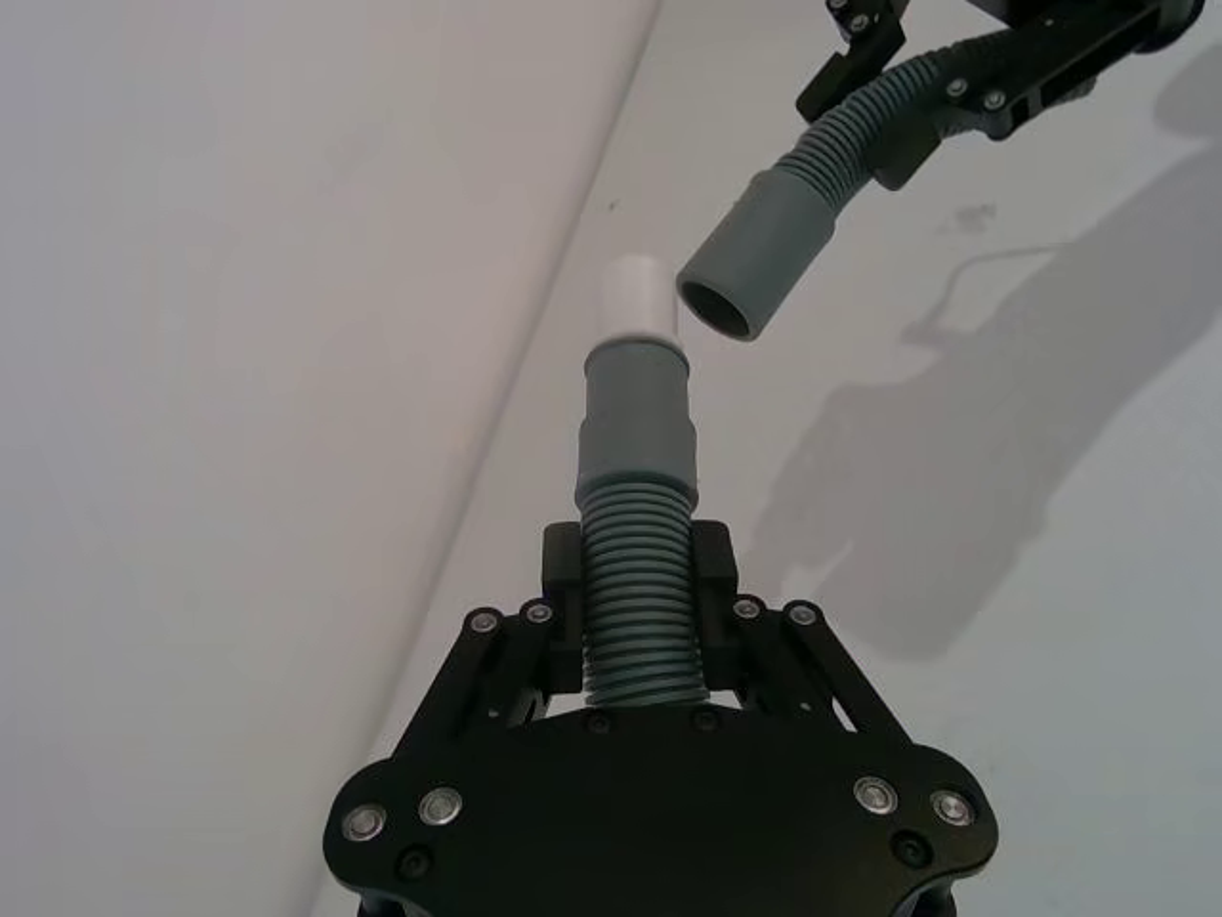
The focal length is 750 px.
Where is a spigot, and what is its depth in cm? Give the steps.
Position in the image: (638, 302)
Edges: (601, 297), (677, 301)
Size in the image = sqrt((677 - 601)**2 + (301 - 297)**2) = 76 px
Physical size ~ 1.7 cm
Depth = focal length * physical size / size in the image = 750 * 1.7 / 76 = 16.8 cm
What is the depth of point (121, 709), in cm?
31.7
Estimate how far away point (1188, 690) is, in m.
0.206
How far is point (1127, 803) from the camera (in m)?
0.197
